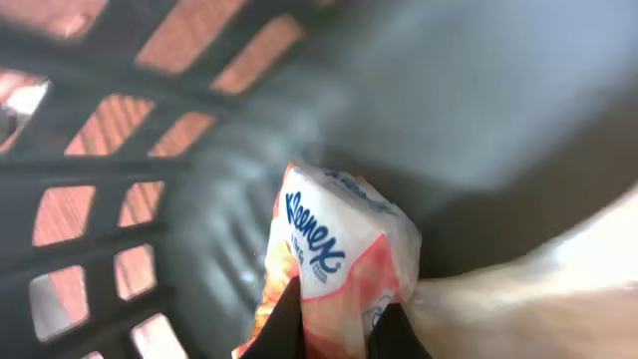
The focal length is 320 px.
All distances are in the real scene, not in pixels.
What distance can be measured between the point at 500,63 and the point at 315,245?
0.237 feet

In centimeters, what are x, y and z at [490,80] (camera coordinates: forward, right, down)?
(9.1, 4.8, -2.9)

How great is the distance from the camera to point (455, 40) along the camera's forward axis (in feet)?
0.307

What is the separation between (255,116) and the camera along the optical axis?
0.112 m

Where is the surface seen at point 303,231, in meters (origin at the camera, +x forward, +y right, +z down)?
(0.075, -0.004, 0.012)

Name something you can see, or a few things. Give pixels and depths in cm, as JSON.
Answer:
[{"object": "Kleenex pack", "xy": [334, 244], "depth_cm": 7.2}, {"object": "basket", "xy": [228, 194], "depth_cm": 12.8}]

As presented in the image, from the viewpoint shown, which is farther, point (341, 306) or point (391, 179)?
point (391, 179)

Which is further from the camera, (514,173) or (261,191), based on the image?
(261,191)

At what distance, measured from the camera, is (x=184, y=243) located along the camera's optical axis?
132mm

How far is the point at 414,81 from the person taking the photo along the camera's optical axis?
9.9 cm

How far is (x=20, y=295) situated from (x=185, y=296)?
0.056 metres

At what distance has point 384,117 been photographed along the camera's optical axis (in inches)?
4.08

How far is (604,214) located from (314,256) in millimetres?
76

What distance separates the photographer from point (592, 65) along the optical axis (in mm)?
82

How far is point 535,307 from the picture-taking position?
0.279 feet

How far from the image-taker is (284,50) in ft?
0.320

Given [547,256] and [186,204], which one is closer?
[547,256]

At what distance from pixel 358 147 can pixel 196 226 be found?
74 millimetres
